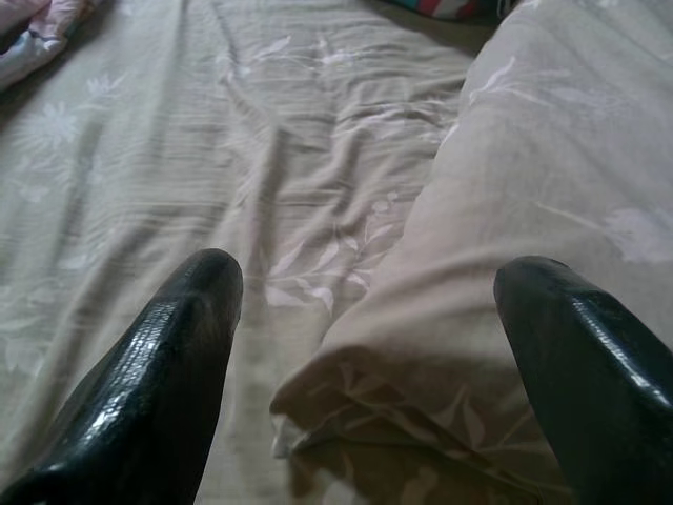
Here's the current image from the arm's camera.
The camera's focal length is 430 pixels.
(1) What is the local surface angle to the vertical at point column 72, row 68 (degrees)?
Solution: 90
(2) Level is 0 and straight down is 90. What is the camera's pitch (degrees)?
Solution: 54
